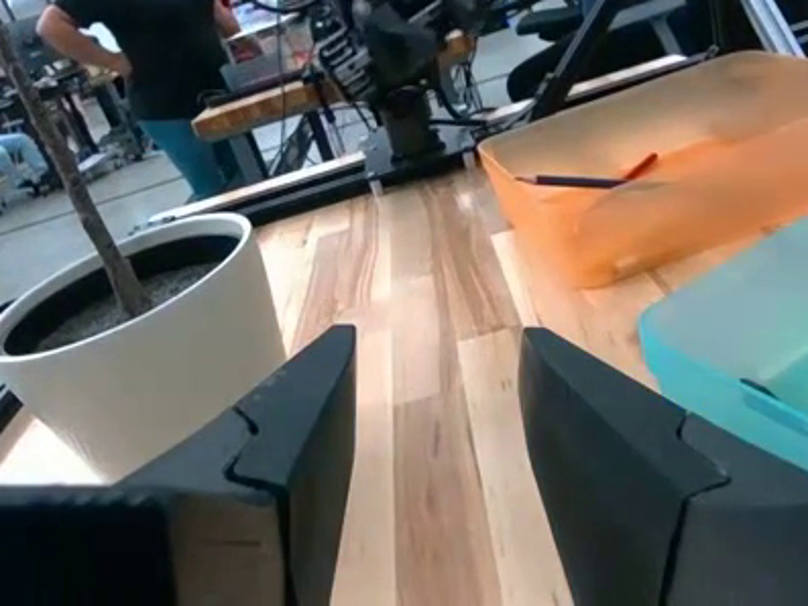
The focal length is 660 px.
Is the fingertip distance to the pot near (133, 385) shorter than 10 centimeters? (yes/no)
no

